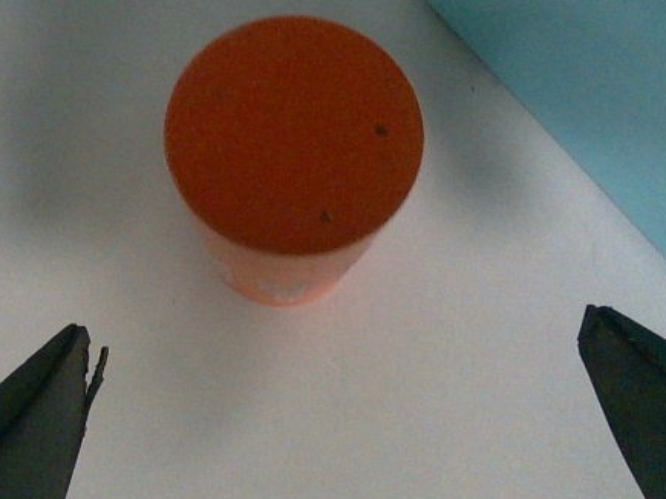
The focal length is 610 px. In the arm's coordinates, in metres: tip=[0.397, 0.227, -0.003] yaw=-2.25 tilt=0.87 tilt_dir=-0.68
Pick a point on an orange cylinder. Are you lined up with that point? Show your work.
Orange cylinder: pixel (296, 124)
Where the gripper would land if lowered vertically: (282, 367)
Gap right in the picture: about -0.003 m
Gap up in the picture: about 0.034 m
Picture right, in the arm's axes = (cos(yaw), sin(yaw)) = (cos(-2.25), sin(-2.25)) = (-0.628, -0.778)
Picture up, in the arm's axes = (-sin(yaw), cos(yaw)) = (0.778, -0.628)
Move = gap right * picture right + gap up * picture up = -0.003 * (-0.628, -0.778) + 0.034 * (0.778, -0.628) = (0.028, -0.019) m
New position = tip + move = (0.397, 0.227) + (0.028, -0.019) = (0.425, 0.208) m
Length of the move = sqrt(0.028^2 + (-0.019)^2) = 0.034 m
Lined up (within 0.02 m)? 0.034 >= 0.02, so no
